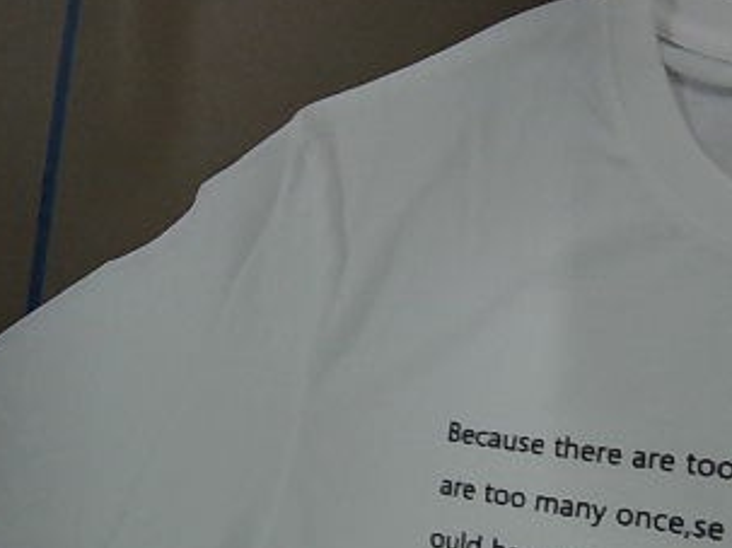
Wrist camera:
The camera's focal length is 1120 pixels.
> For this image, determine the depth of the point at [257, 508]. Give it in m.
0.519 m
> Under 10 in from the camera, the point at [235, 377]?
No
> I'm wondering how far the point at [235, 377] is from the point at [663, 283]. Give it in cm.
21.5 cm
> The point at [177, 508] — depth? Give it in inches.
21.5 in
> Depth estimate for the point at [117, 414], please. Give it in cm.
58.0 cm
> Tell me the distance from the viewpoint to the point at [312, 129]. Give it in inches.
21.4 in
